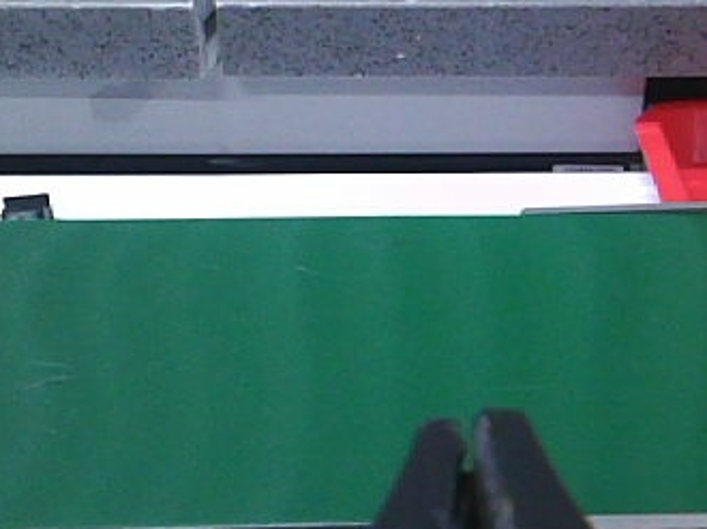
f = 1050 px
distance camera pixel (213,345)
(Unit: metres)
0.319 metres
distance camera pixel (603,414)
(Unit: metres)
0.282 metres
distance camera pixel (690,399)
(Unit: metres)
0.285 metres
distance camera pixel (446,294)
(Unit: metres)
0.335 metres
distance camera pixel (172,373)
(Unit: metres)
0.310 metres
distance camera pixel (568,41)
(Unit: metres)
0.508 metres
